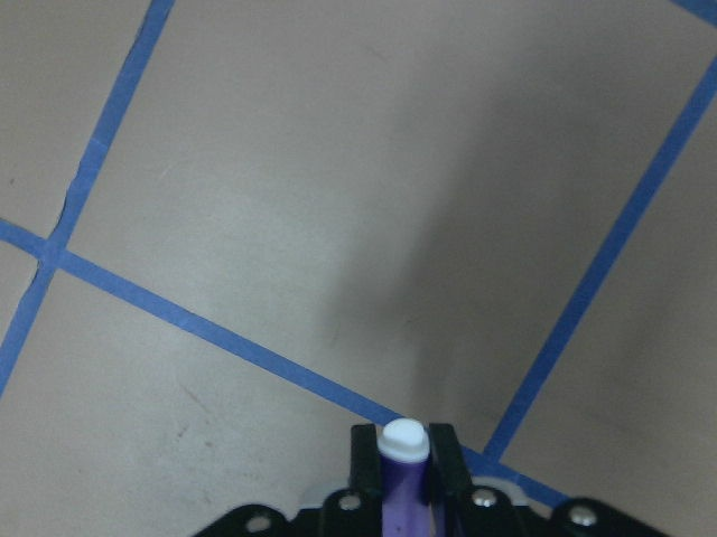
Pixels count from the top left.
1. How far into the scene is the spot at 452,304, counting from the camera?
Maybe 258 mm.
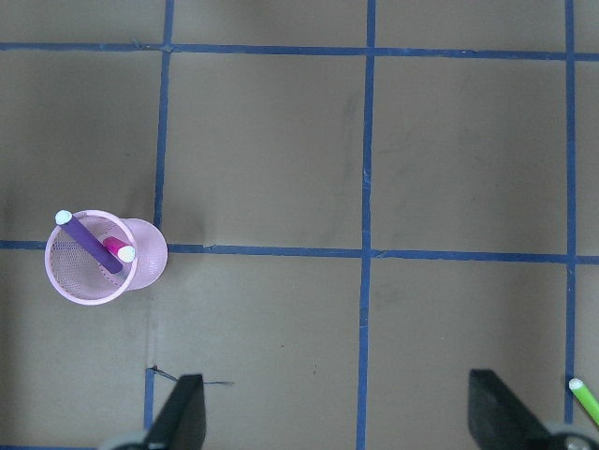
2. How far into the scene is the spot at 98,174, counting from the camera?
Maybe 520 mm.
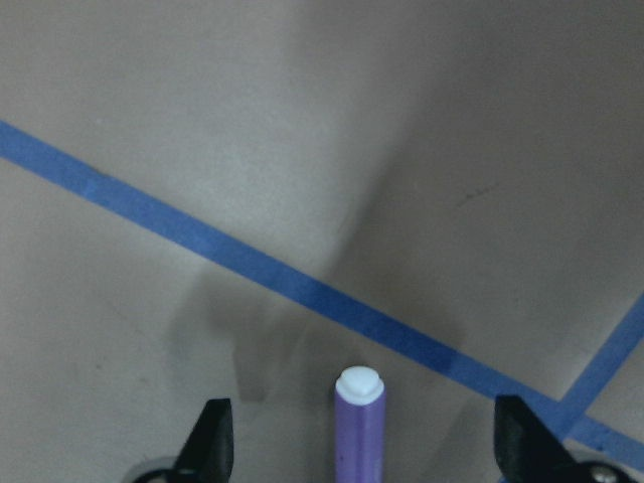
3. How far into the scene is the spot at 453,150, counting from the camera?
Maybe 135 mm.
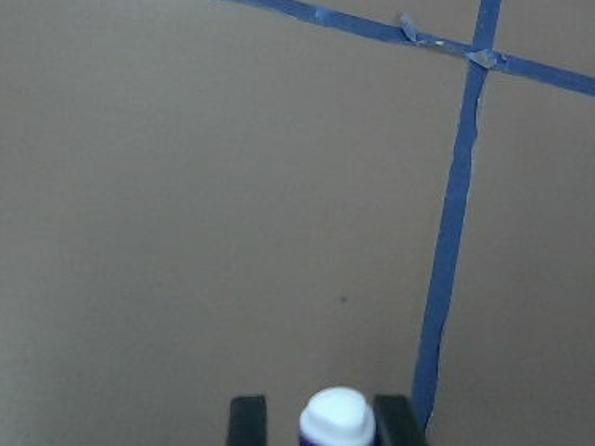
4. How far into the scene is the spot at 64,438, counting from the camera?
Maybe 281 mm.
